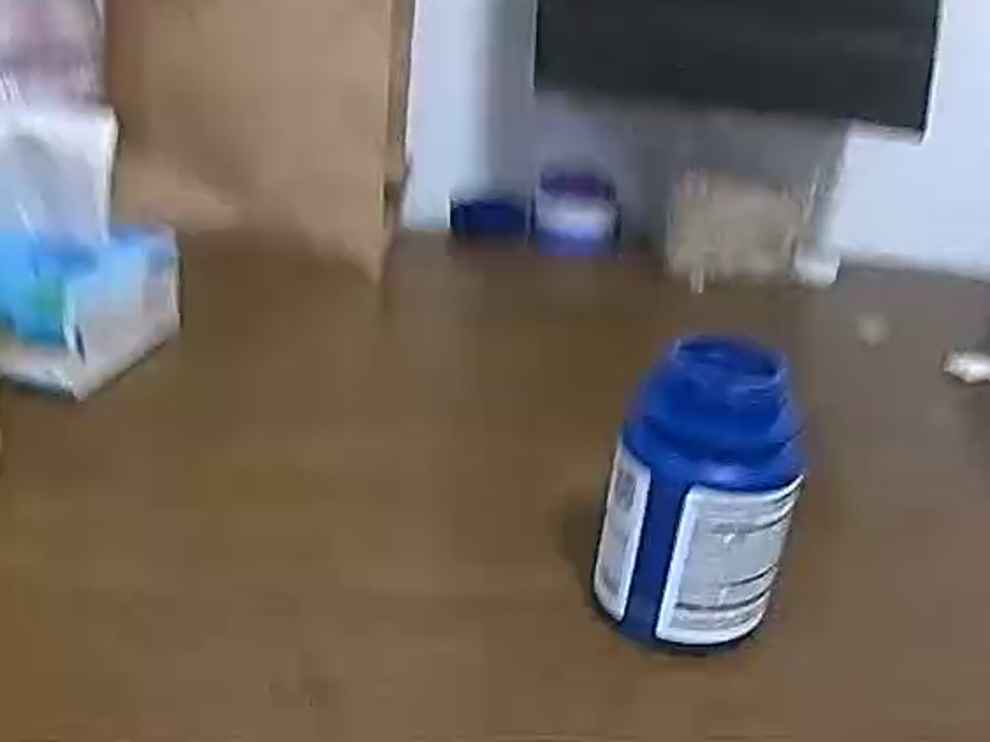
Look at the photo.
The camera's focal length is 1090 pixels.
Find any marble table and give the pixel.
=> Not in view
Do you have the table in sight?
=> Yes
the blue jar @ x=698, y=510 how wide
In centimeters, please.
=> 6.2
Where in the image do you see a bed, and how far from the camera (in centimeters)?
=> Not visible
